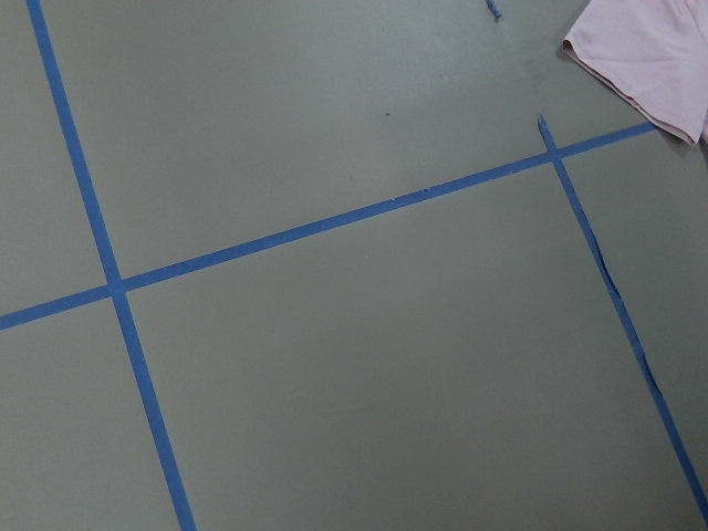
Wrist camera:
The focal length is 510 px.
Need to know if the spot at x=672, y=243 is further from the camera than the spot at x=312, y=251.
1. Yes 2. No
1.
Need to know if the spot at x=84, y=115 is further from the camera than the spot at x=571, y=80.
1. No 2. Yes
1.
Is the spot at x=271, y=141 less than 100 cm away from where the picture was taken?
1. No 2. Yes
2.
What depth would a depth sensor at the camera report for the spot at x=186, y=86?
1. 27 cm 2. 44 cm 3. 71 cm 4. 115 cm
2.
